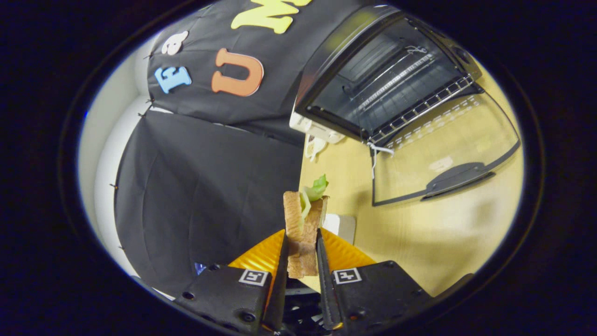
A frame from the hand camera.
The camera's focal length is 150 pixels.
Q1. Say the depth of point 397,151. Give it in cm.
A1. 22.5 centimeters

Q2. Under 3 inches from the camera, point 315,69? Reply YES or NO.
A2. NO

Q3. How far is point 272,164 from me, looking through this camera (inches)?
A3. 36.7 inches

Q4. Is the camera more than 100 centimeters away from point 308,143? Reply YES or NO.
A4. NO

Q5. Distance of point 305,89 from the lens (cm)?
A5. 18.5 centimeters

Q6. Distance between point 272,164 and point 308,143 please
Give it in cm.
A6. 38.3 centimeters

